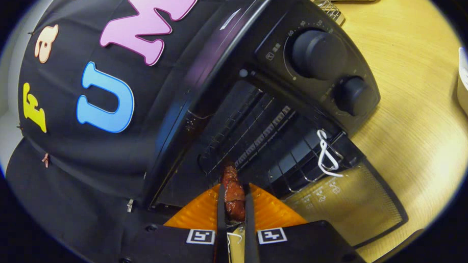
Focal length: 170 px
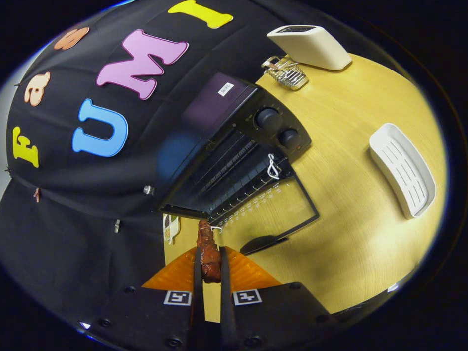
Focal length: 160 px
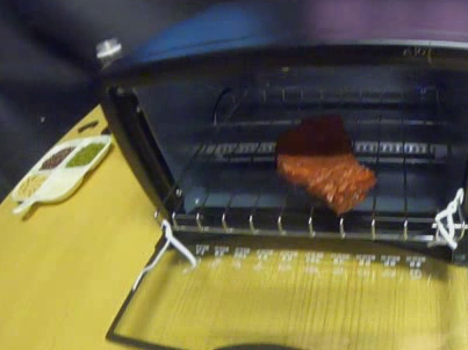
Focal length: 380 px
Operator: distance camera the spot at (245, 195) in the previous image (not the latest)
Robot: Its depth is about 34.5 cm.
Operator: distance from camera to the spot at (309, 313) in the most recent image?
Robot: Approximately 25.5 cm.
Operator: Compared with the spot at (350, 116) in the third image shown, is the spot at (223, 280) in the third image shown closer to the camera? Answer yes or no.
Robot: Yes.
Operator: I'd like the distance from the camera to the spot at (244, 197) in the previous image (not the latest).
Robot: Close to 34.5 cm.
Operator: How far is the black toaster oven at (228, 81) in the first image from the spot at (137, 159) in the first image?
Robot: It comes to 81.0 cm.
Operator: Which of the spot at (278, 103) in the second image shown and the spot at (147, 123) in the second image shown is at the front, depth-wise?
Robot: Going with the spot at (278, 103) in the second image shown.
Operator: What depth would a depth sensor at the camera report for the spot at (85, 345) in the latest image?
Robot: Its depth is about 28.7 cm.
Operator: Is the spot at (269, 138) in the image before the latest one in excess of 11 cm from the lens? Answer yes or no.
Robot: Yes.
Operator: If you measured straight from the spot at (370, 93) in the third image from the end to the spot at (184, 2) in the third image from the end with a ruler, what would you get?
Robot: They're about 63.8 cm apart.
